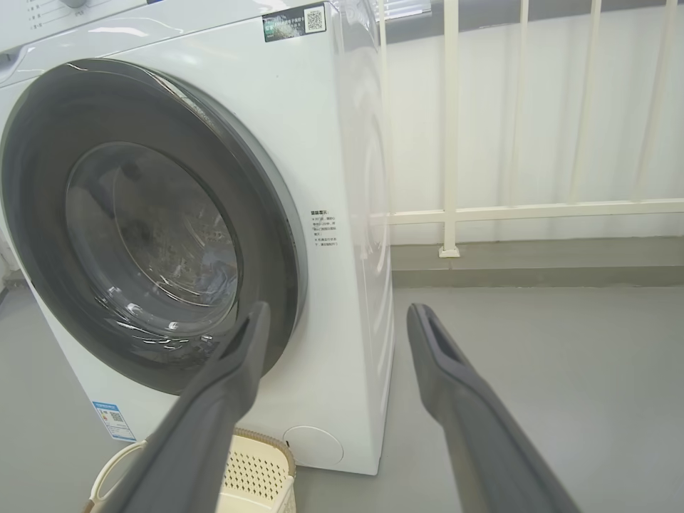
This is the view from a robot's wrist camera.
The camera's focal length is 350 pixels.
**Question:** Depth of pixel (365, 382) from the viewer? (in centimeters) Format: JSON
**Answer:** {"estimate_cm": 51.1}

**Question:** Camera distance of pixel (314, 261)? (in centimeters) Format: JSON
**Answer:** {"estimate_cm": 45.3}

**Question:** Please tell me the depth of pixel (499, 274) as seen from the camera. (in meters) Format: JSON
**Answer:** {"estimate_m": 1.226}

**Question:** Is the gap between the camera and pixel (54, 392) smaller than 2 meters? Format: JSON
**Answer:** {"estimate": true}

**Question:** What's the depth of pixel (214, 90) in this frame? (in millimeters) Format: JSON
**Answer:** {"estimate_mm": 401}

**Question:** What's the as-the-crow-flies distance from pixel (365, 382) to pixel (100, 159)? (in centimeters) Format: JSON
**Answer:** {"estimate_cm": 49.3}

